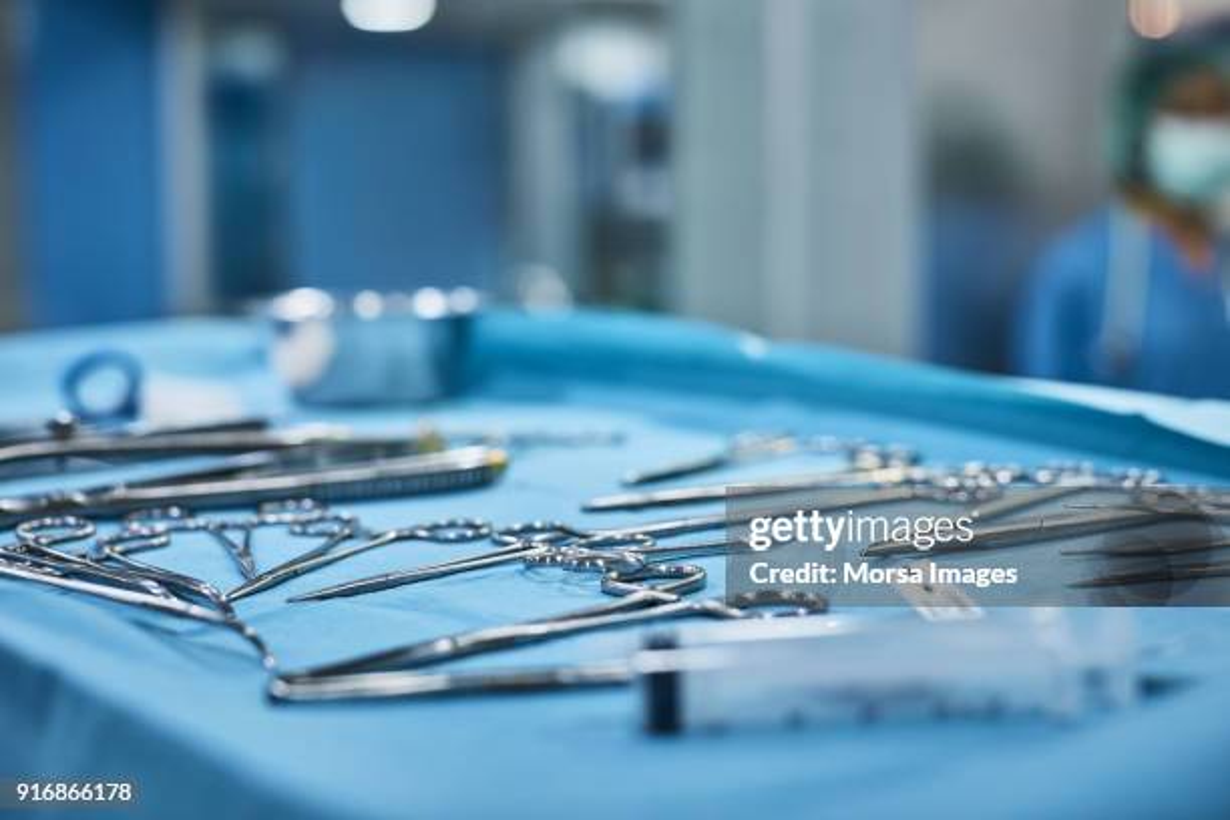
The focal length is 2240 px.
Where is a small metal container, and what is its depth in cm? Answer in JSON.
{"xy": [372, 344], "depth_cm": 95.6}
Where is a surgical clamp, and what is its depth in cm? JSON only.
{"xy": [348, 533], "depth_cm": 67.7}
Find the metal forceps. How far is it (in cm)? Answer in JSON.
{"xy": [620, 613], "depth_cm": 58.7}
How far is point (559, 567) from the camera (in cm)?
64.0
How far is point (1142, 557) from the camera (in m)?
0.621
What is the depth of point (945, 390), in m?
0.859
